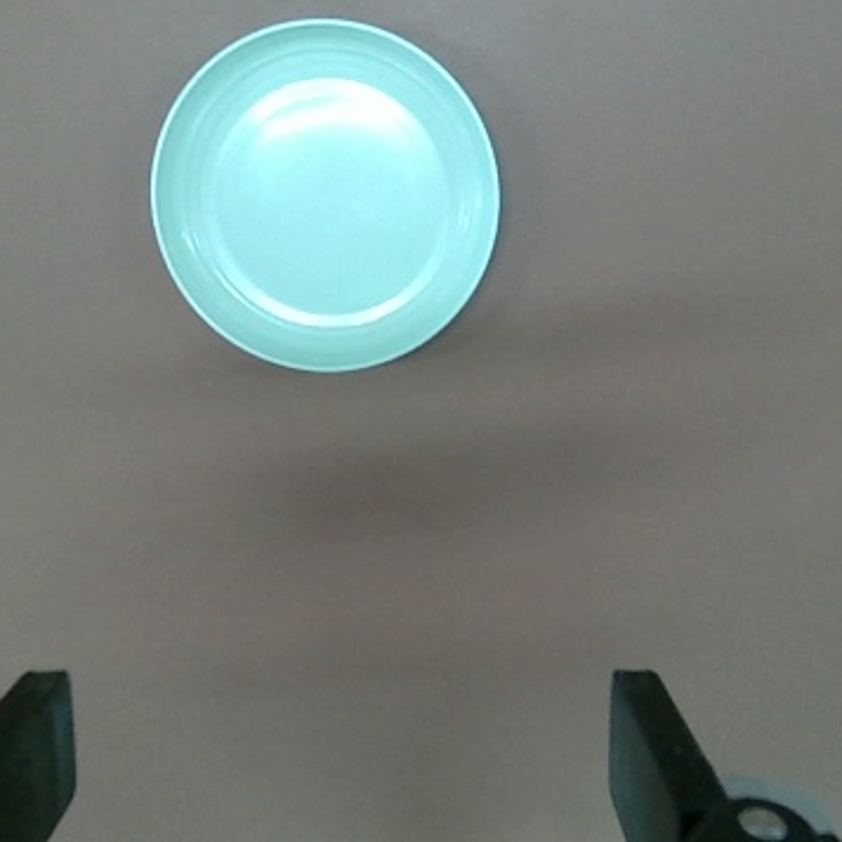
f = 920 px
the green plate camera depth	531 mm.
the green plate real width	197 mm.
